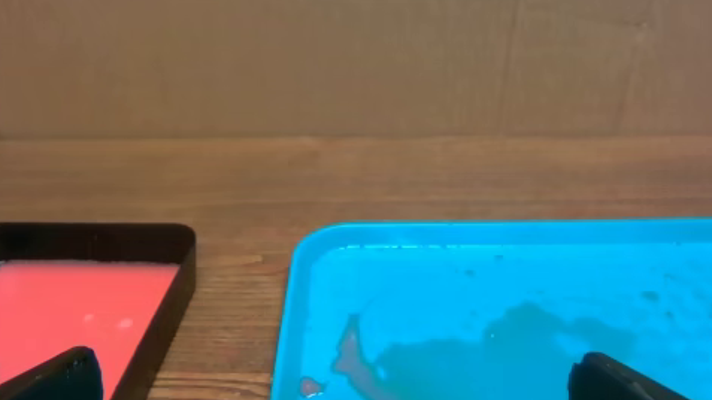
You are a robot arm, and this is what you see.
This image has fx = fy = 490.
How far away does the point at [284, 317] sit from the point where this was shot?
31.4 cm.
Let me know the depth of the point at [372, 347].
31.2 cm.
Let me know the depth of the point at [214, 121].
62.0 cm.
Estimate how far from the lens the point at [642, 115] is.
61.1 cm.
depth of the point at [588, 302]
34.9 cm.
